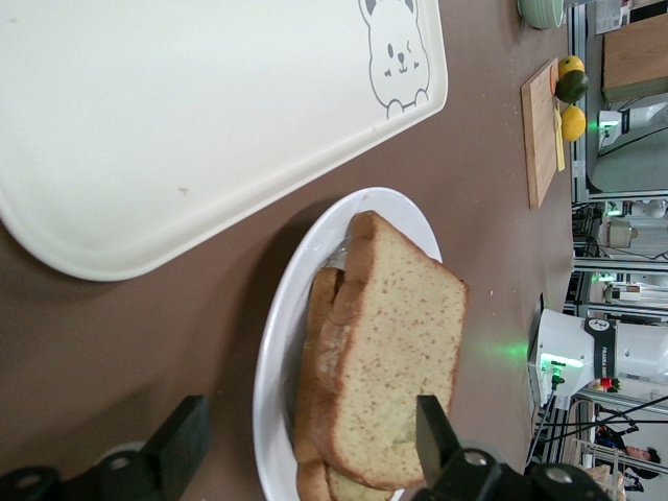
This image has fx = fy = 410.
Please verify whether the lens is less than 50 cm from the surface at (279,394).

yes

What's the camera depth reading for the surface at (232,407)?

20.6 cm

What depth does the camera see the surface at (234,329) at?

20.6 cm

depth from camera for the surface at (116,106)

15.6 cm

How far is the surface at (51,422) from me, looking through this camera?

14.1 cm

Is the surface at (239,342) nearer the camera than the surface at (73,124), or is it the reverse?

the surface at (73,124)

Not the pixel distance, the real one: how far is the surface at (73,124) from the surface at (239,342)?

12.2 cm

